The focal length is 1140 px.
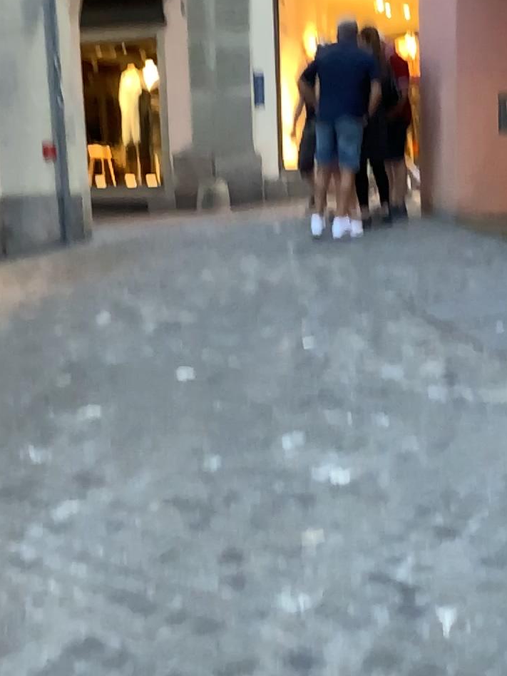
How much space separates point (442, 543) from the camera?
3153 mm

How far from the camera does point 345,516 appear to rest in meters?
3.45

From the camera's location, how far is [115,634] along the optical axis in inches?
112

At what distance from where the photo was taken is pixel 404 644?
2600 millimetres

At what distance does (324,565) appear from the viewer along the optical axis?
3.11 meters

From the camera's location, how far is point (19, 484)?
415 cm

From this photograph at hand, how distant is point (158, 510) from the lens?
12.1 feet
